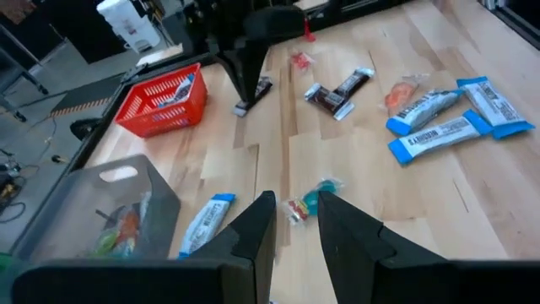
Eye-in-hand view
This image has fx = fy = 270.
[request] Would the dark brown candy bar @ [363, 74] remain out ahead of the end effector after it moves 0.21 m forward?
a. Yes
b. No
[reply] a
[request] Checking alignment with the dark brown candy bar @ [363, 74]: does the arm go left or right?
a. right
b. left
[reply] a
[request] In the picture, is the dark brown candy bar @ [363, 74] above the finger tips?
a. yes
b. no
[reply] a
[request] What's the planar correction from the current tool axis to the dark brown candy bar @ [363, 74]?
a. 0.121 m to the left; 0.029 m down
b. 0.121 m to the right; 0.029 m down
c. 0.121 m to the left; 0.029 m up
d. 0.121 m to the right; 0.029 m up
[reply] d
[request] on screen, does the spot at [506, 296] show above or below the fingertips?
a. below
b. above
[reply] a
